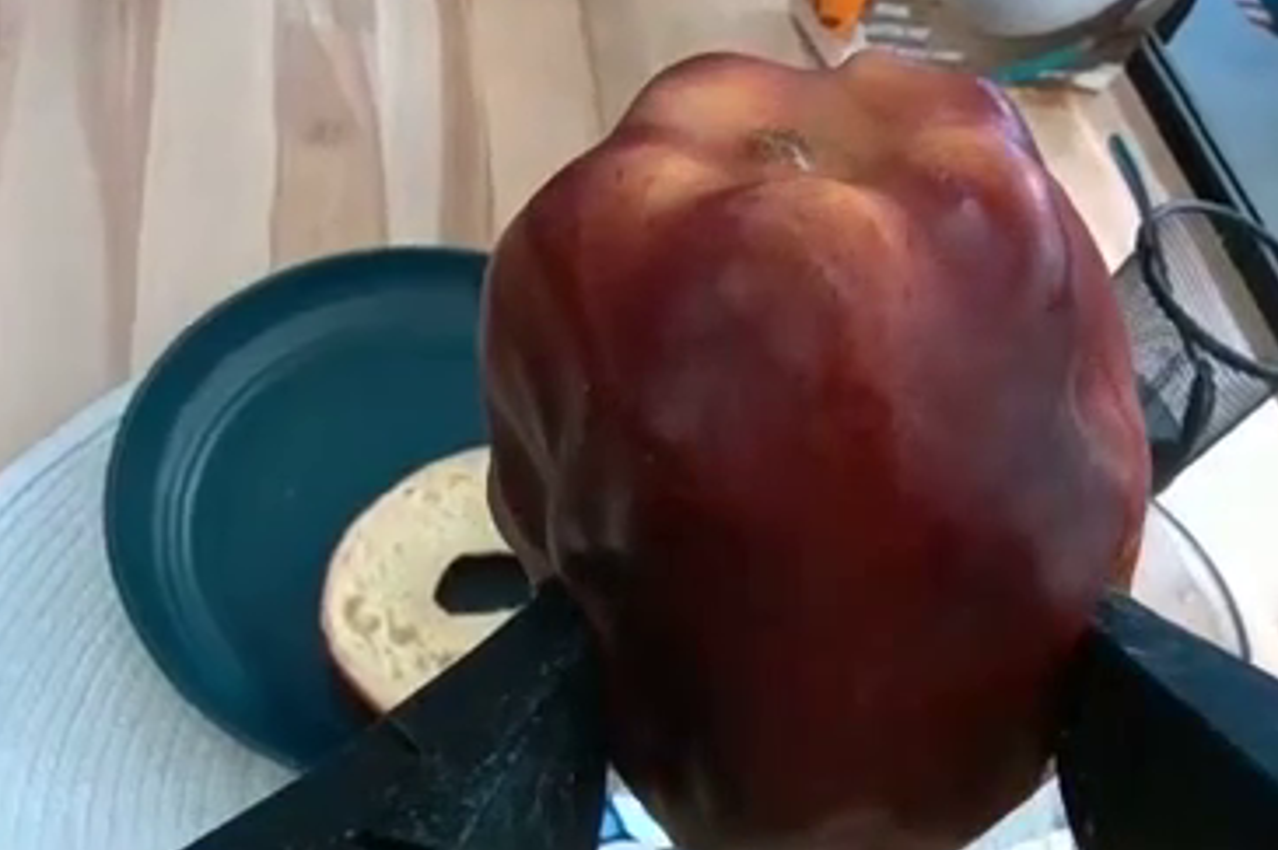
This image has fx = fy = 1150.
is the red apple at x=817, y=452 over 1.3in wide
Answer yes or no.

Yes.

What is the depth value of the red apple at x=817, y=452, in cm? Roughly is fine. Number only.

8

